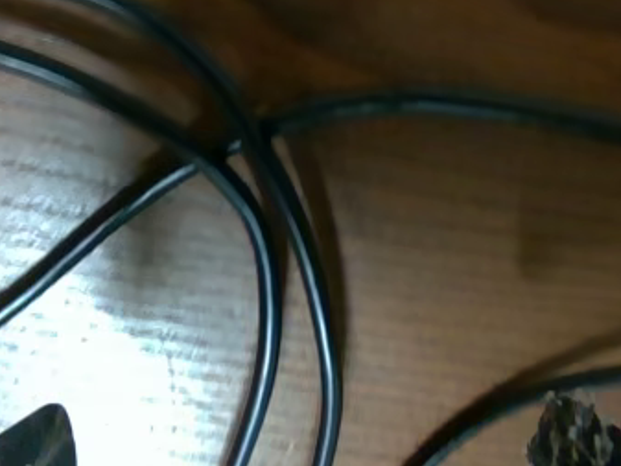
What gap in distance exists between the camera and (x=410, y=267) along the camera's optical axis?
12.2 centimetres

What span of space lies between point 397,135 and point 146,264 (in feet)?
0.177

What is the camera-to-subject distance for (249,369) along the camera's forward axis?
0.410 ft

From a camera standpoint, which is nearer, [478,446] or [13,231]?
[13,231]

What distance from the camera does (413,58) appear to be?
0.110 m

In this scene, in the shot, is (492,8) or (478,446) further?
(478,446)

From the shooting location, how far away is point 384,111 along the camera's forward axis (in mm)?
112

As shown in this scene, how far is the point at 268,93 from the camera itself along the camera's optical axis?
10.8 centimetres

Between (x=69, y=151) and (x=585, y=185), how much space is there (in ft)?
0.328

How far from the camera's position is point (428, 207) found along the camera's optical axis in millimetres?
119

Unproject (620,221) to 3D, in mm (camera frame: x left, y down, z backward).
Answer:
(-64, -2, -125)

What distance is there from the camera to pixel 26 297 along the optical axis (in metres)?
0.114

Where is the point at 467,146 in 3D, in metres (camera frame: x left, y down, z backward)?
(-0.030, -0.017, -0.116)

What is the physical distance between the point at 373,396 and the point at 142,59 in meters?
0.083

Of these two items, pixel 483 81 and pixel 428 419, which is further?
pixel 428 419

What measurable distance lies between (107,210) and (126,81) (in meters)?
0.024

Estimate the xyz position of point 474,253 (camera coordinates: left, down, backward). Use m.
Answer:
(-0.033, 0.004, -0.123)

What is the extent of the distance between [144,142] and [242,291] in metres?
0.035

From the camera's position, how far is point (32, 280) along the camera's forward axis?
0.372 feet

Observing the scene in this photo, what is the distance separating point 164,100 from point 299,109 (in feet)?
0.079

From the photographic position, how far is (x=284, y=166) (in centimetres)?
11.3
